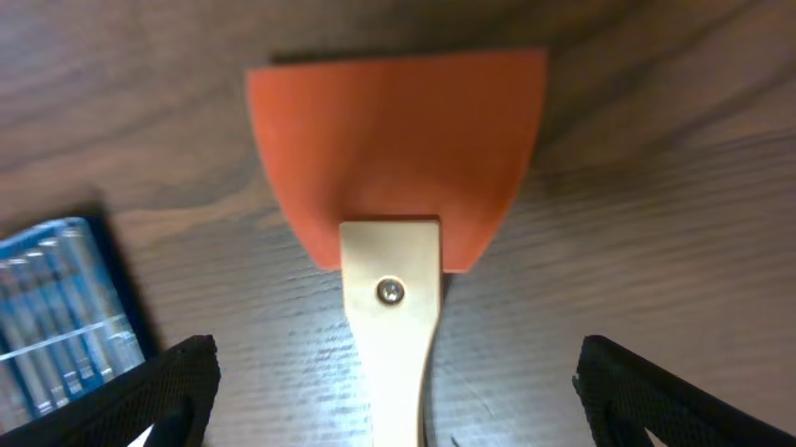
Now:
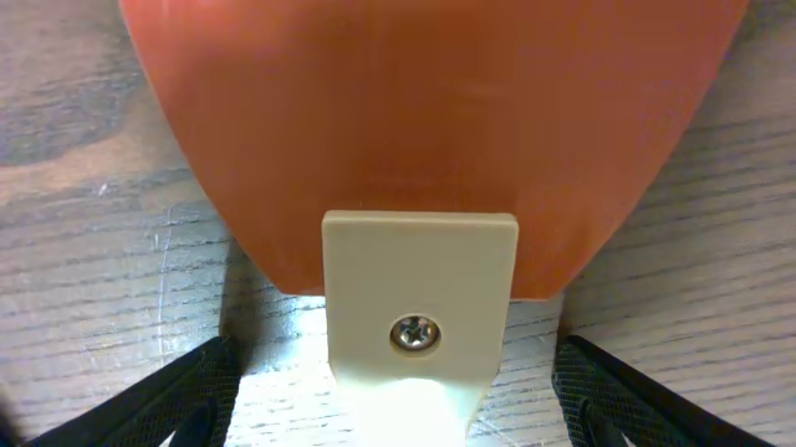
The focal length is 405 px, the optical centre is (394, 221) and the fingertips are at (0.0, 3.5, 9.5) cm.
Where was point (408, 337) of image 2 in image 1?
[387, 293]
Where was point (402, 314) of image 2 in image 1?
[383, 276]
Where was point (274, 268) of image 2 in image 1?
[317, 253]
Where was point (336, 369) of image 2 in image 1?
[349, 314]
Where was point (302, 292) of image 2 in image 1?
[331, 266]
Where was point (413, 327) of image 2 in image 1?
[389, 286]
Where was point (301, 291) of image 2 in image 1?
[330, 265]
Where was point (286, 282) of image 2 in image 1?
[323, 260]
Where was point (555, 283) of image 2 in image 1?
[467, 261]
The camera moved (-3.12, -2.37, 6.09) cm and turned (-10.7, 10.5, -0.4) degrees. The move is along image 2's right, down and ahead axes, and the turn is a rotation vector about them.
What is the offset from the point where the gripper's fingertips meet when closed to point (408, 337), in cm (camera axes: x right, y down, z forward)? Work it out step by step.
In image 1: (387, 293)
Lens distortion: small
Corrected for the turn = (387, 293) rotated by (10.7, -10.5, 0.4) degrees = (312, 217)
Disparity in y = 217 - 337 = -120 px
Pixels from centre = 217 - 221 = -4 px
Depth = (focal length × move down - pixels from centre × move ahead) / disparity = (405 × (-2.37) - (-4) × 6.09) / (-120) = (-959.85 - (-24.36)) / (-120) = -935.49 / (-120) = 7.8 cm
Right of the camera = (x - centre x) × depth / focal length = (408 - 394) × 7.8 / 405 = 0.3 cm
Down from the camera = (y - centre y) × depth / focal length = (337 - 221) × 7.8 / 405 = 2.2 cm
From the fingertips = (right, down, depth) - fingertips = (0.3, 2.2, 7.8) - (0.0, 3.5, 9.5) = (0.3, -1.3, -1.7) cm
Between the fingers? no
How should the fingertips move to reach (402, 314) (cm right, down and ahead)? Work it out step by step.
In image 1: (383, 276)
Lens distortion: small
Corrected for the turn = (383, 276) rotated by (10.7, -10.5, 0.4) degrees = (308, 200)
Disparity in y = 200 - 314 = -114 px
Pixels from centre = 200 - 221 = -21 px
Depth = (focal length × move down - pixels from centre × move ahead) / disparity = (405 × (-2.37) - (-21) × 6.09) / (-114) = (-959.85 - (-127.89)) / (-114) = -831.96 / (-114) = 7.3 cm
Right of the camera = (x - centre x) × depth / focal length = (402 - 394) × 7.3 / 405 = 0.1 cm
Down from the camera = (y - centre y) × depth / focal length = (314 - 221) × 7.3 / 405 = 1.7 cm
From the fingertips = (right, down, depth) - fingertips = (0.1, 1.7, 7.3) - (0.0, 3.5, 9.5) = (0.1, -1.8, -2.2) cm
Between the fingers? no
